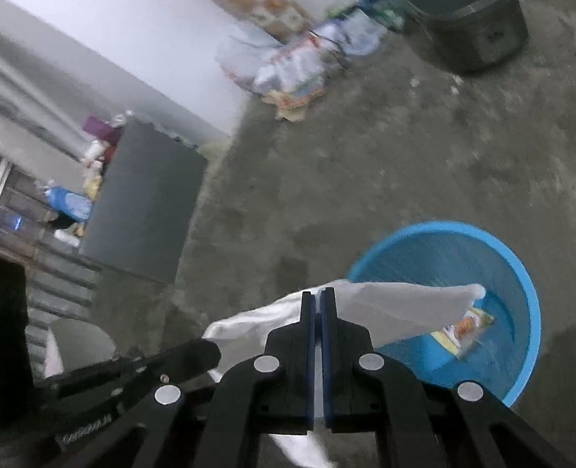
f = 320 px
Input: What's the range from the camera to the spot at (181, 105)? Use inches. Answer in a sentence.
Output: The spot at (181, 105) sits 44.4 in from the camera.
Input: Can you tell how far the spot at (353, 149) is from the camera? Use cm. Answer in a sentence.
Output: Looking through the camera, the spot at (353, 149) is about 77.3 cm away.
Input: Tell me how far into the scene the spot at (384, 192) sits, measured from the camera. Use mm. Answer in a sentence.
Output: From where the picture was taken, the spot at (384, 192) is about 663 mm away.
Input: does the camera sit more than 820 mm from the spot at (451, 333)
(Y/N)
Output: N
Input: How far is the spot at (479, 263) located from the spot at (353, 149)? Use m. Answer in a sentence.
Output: The spot at (479, 263) and the spot at (353, 149) sit about 0.500 m from each other.
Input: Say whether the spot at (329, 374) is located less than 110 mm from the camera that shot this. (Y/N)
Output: Y
